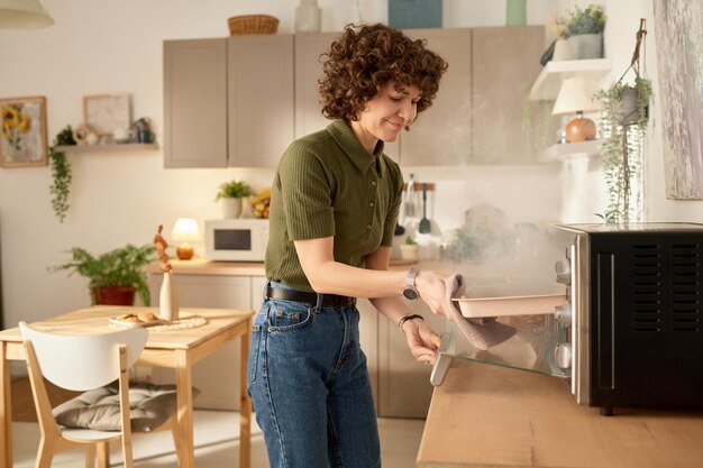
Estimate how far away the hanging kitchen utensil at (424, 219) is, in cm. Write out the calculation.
Edges: (424, 183), (424, 234)
Physical span: about 30.5 cm
Apparent span = 234 - 183 = 51 px
Focal length: about 760 px
Depth = focal length * physical span / apparent span = 760 * 30.5 / 51 = 454.5 cm
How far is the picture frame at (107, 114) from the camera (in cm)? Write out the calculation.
Edges: (83, 114), (131, 114)
Physical span: about 30.9 cm
Apparent span = 131 - 83 = 48 px
Depth = focal length * physical span / apparent span = 760 * 30.9 / 48 = 489.2 cm
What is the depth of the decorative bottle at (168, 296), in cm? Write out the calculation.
Edges: (168, 271), (168, 321)
Physical span: about 19.5 cm
Apparent span = 321 - 271 = 50 px
Depth = focal length * physical span / apparent span = 760 * 19.5 / 50 = 296.4 cm
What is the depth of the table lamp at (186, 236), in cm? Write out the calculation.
Edges: (181, 217), (190, 260)
Physical span: about 26.2 cm
Apparent span = sqrt((190 - 181)^2 + (260 - 217)^2) = 44 px
Depth = focal length * physical span / apparent span = 760 * 26.2 / 44 = 452.5 cm
